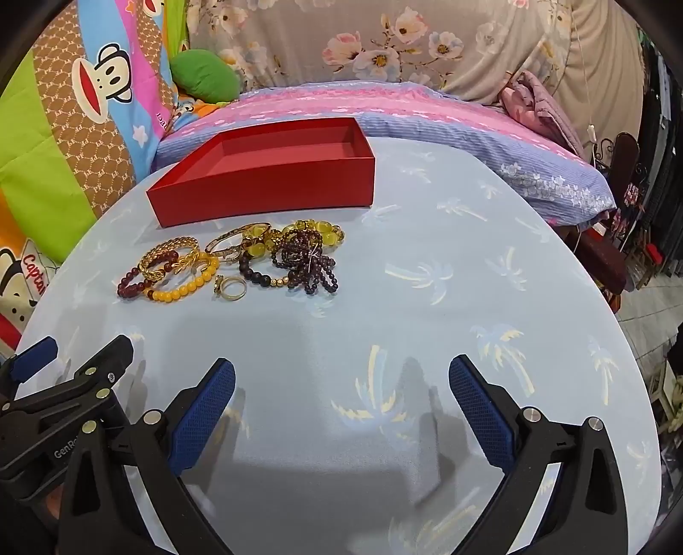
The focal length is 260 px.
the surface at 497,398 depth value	75 mm
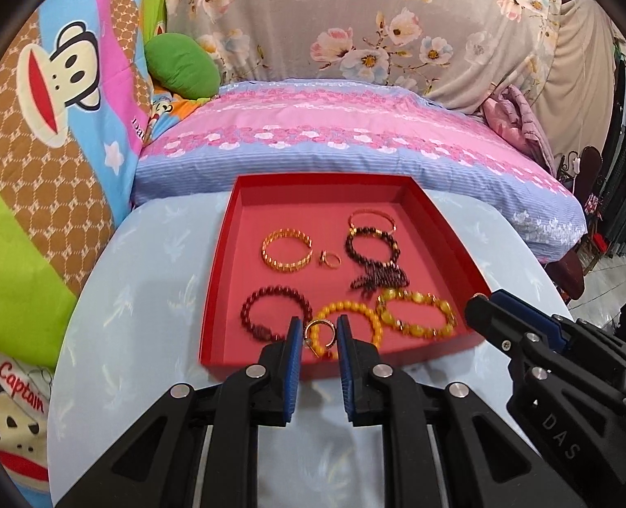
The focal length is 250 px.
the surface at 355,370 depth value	78 mm
